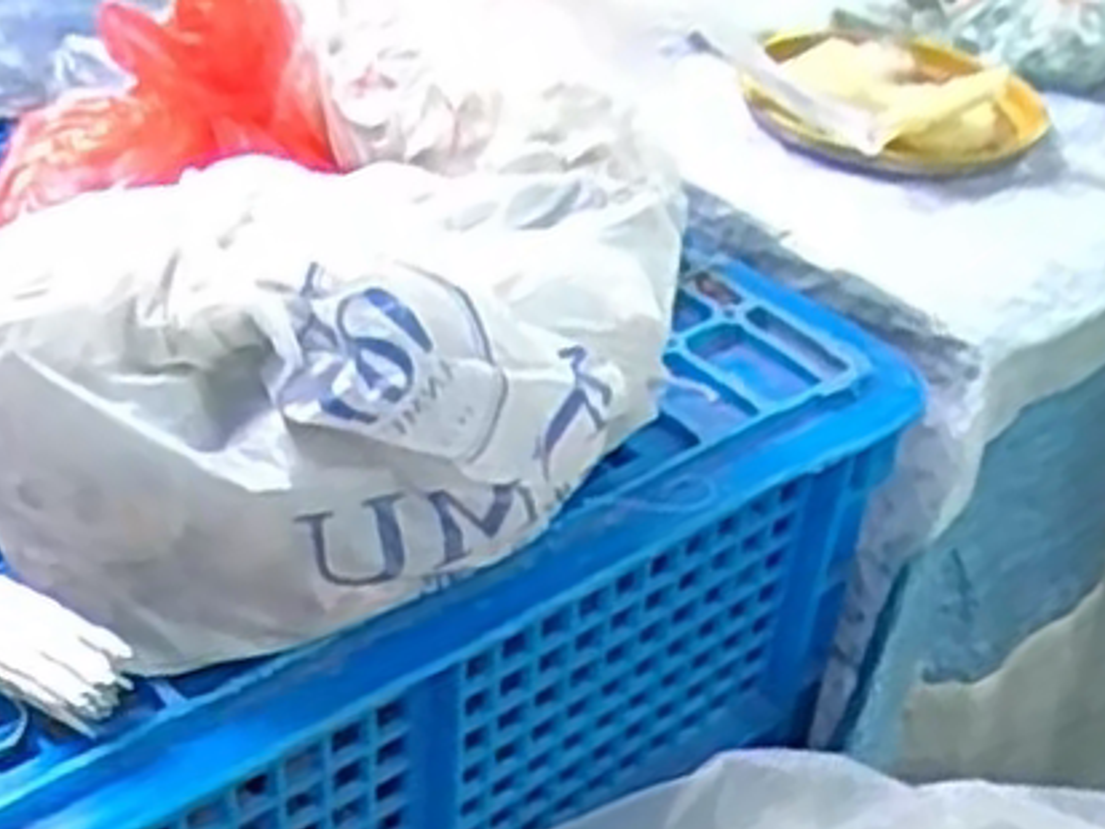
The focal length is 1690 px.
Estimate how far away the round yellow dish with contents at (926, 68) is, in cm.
82.2
